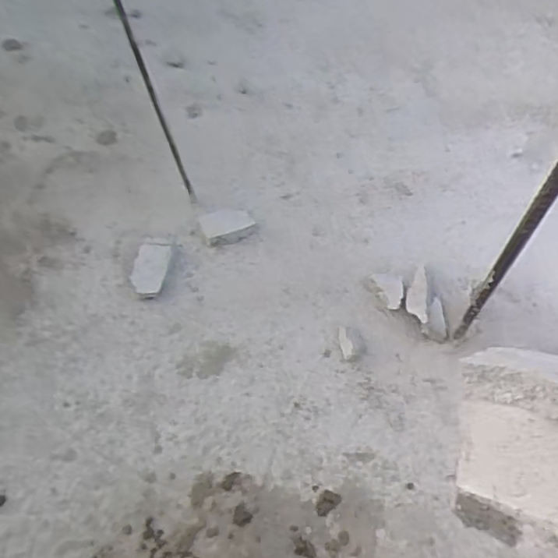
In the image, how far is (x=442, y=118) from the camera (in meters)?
1.161

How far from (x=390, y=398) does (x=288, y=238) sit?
30.7 cm

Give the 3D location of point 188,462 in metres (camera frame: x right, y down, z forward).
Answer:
(-0.119, 0.243, 0.769)

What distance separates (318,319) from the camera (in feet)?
2.957

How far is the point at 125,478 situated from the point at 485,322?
0.582 metres

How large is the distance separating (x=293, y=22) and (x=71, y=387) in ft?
2.952

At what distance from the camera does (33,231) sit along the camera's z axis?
0.936m

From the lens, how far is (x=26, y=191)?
100.0 centimetres

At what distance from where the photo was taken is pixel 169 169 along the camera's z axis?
99.5cm

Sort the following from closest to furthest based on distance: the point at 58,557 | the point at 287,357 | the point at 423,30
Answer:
the point at 58,557, the point at 287,357, the point at 423,30

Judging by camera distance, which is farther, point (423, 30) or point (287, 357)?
point (423, 30)

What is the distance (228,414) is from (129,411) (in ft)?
0.446

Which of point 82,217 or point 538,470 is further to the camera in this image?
point 82,217

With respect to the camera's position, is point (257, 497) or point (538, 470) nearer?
point (538, 470)

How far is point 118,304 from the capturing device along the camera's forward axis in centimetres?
88.7

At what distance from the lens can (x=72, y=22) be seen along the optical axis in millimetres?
1208

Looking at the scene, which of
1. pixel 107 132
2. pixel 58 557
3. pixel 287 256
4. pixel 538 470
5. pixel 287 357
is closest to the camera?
pixel 538 470

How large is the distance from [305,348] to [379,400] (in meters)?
0.132

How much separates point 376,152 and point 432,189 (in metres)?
0.125

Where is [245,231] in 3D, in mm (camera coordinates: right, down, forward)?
(-56, -78, 960)

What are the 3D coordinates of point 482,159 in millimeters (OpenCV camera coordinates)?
(388, -229, 1108)

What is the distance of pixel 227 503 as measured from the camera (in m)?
0.744

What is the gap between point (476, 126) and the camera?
3.789 ft
